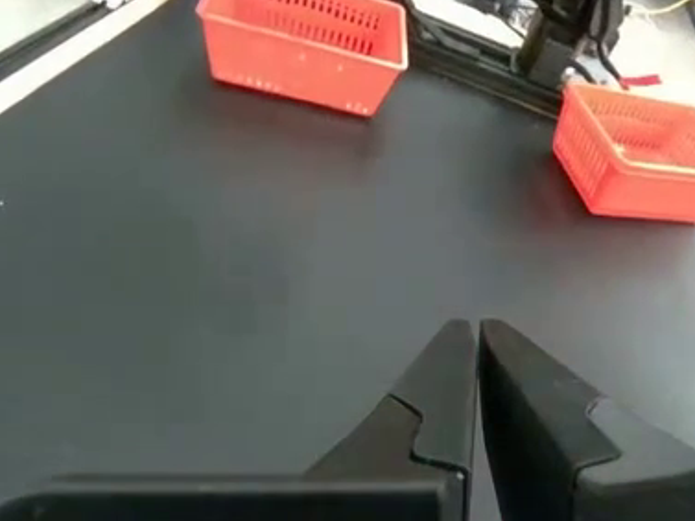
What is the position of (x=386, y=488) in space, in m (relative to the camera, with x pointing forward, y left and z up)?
(0.036, -0.002, -0.014)

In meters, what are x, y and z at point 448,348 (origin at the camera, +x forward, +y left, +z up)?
(0.090, -0.016, -0.013)

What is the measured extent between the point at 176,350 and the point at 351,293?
0.102 metres

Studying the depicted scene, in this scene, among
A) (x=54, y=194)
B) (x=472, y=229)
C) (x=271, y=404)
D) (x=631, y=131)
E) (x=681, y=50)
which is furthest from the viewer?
(x=681, y=50)

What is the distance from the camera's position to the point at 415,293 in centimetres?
37.1

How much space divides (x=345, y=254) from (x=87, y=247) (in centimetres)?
14.2

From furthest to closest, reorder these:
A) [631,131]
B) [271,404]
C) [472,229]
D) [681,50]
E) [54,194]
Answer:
[681,50] → [631,131] → [472,229] → [54,194] → [271,404]

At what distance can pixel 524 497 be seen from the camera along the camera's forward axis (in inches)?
3.00

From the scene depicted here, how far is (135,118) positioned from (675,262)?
0.416 m

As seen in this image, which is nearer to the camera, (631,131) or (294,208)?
(294,208)

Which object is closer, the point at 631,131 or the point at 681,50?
the point at 631,131

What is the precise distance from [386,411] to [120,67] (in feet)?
1.486

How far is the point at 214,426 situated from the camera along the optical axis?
0.288m

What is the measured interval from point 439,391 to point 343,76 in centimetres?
41.7

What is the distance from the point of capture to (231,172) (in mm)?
410

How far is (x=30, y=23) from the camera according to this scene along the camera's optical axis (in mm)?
472

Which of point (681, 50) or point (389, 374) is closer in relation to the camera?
point (389, 374)

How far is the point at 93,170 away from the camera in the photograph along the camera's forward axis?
1.260ft

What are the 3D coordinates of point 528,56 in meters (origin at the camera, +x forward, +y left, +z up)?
(0.568, -0.177, 0.201)

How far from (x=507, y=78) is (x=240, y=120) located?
27.3 cm

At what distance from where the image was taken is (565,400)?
0.235ft

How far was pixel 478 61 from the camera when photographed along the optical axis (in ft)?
1.892

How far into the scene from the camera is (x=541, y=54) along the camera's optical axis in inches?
21.90
